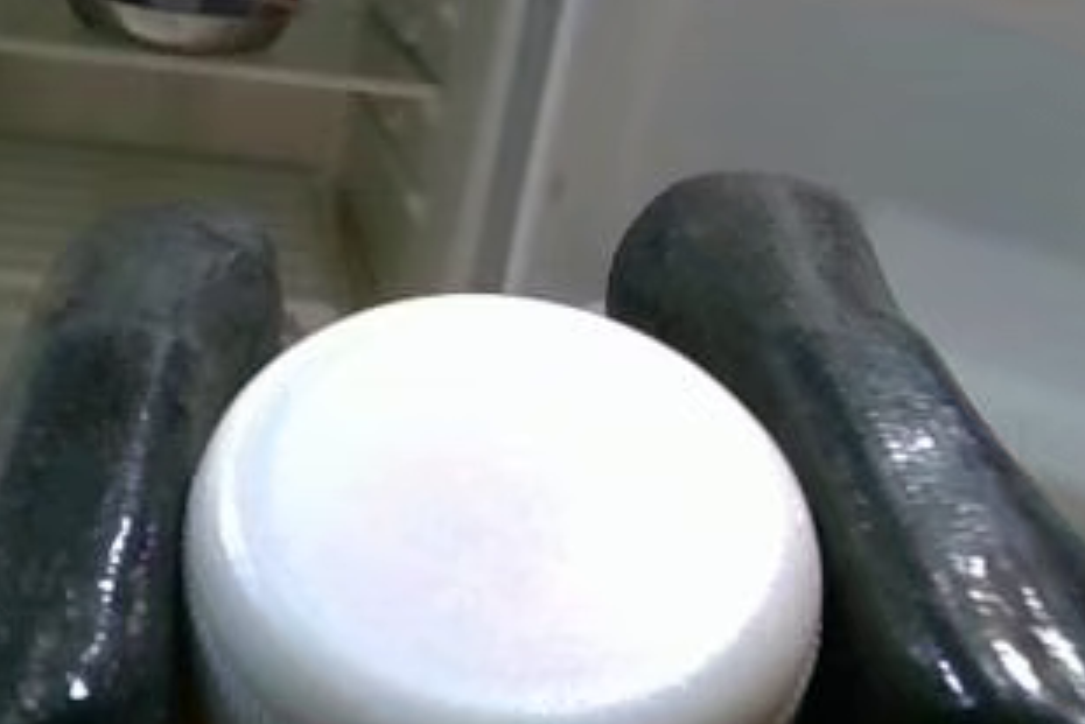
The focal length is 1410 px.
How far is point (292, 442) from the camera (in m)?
0.068
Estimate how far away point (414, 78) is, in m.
0.892
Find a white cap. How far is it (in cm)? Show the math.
Position in the image: (498, 634)
Opposite edges: (194, 652), (817, 652)
Apparent span = 817 - 194 = 623 px
Actual span ≈ 2.8 cm
Distance from the camera = focal length * actual span / apparent span = 1410 * 2.8 / 623 = 6.3 cm
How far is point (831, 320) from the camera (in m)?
0.075
